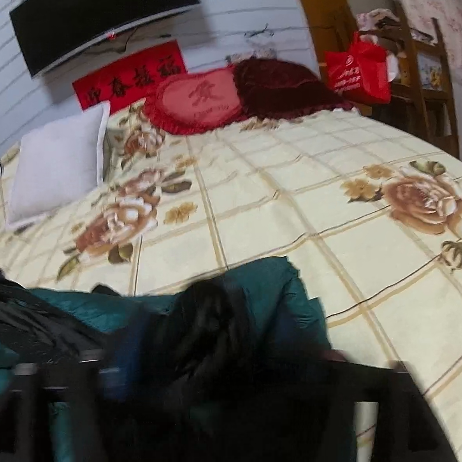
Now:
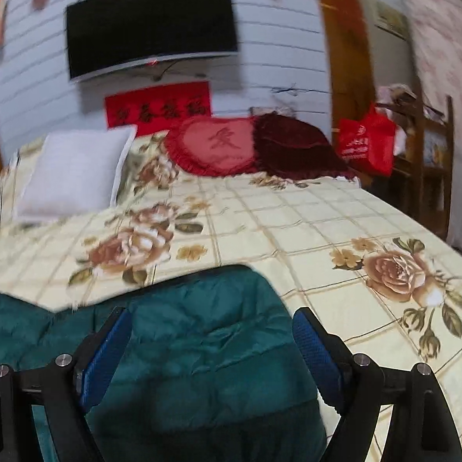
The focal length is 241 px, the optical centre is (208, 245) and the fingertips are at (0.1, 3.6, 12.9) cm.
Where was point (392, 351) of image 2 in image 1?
[436, 299]
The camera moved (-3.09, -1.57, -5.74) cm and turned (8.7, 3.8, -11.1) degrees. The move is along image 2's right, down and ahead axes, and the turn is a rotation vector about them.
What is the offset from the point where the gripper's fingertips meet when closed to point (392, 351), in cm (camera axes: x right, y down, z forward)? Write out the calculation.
In image 1: (436, 299)
Lens distortion: too large to triangulate
Depth ≈ 18.8 cm
Right of the camera ≈ 20.3 cm
Down from the camera ≈ 11.7 cm
From the fingertips = (right, down, depth) − fingertips = (20.3, 11.7, 18.8) − (0.1, 3.6, 12.9) = (20.2, 8.1, 5.9) cm
Is that point where the fingertips would close? no
